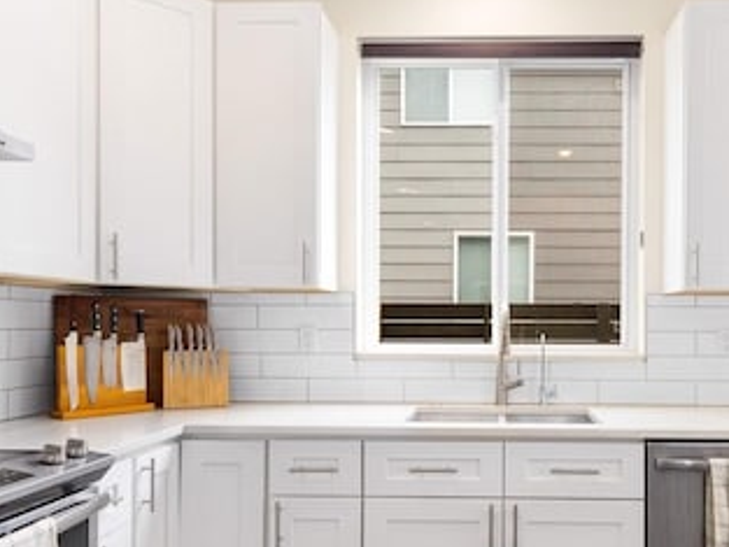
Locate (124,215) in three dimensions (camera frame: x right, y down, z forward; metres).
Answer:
(-0.77, -0.18, 2.74)

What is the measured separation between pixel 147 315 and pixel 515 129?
5.37 ft

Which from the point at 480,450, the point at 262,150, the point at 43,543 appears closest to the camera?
the point at 43,543

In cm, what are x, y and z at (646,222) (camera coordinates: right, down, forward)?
(113, -21, 302)

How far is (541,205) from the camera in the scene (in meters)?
3.23

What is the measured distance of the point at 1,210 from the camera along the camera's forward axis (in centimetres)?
221

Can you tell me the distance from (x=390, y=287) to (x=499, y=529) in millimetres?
1232

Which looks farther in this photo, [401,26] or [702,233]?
[401,26]

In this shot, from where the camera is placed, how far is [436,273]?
10.8ft

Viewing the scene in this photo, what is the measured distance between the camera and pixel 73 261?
254 cm

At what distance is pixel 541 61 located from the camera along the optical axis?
321 centimetres

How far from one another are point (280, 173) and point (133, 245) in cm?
56

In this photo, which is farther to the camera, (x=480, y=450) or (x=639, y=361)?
(x=639, y=361)

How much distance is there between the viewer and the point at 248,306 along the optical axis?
3258mm

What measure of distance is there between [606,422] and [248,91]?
67.9 inches

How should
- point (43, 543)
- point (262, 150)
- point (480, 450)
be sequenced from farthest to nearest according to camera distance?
point (262, 150), point (480, 450), point (43, 543)

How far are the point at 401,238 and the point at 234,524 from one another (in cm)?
136

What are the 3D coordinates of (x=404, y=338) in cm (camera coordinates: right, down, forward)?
(18, 28, 330)

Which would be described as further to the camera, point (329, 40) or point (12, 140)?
point (329, 40)

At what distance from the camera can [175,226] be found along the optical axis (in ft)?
9.31

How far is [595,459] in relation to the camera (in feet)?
7.82

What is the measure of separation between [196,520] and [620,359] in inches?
65.4

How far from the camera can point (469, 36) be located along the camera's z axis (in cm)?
318
